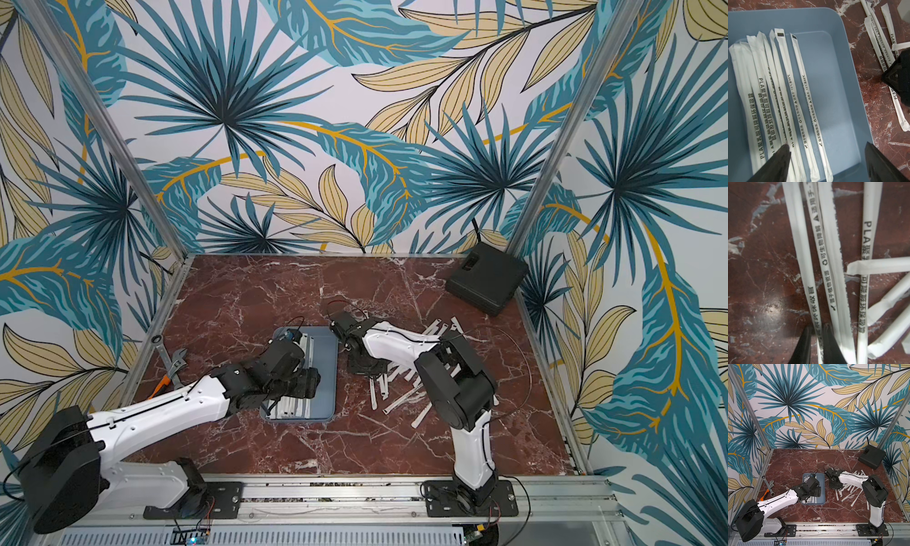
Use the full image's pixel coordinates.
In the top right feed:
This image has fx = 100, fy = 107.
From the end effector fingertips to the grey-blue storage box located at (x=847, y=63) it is 12.9cm.
